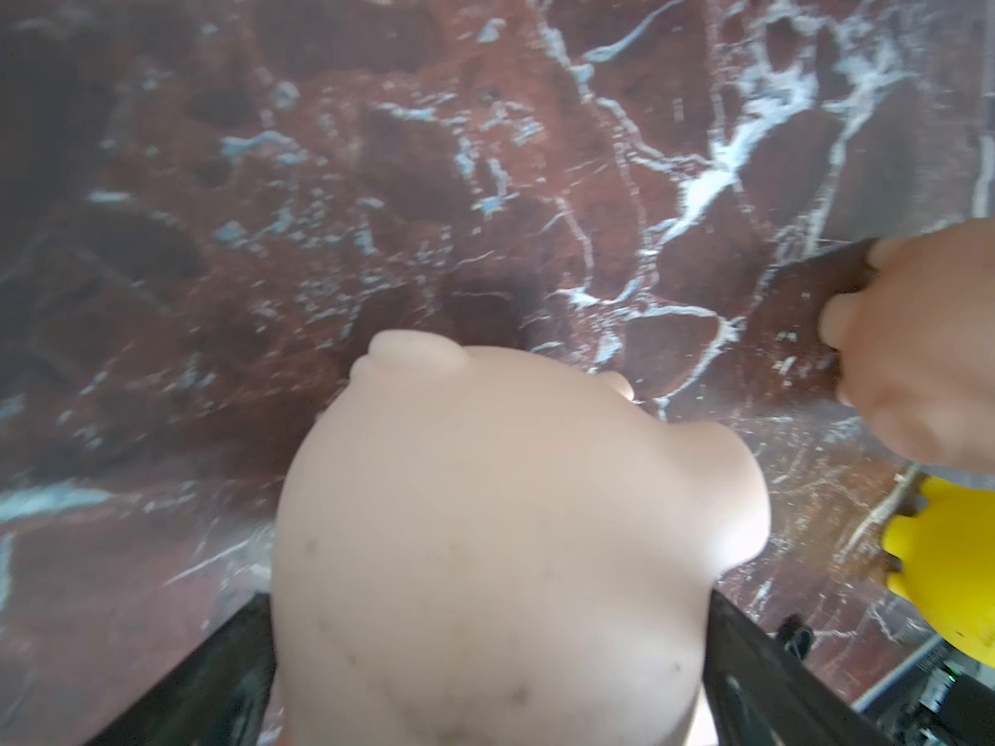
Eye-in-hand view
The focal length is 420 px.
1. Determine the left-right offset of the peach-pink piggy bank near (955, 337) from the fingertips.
7.9 inches to the right
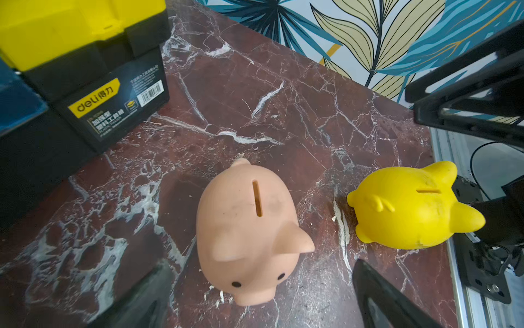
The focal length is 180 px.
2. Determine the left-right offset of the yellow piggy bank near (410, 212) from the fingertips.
6.6 inches to the right
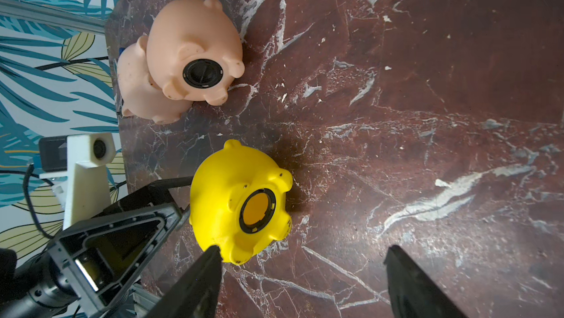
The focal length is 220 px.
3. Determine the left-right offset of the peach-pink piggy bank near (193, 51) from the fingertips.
4.5 inches to the left
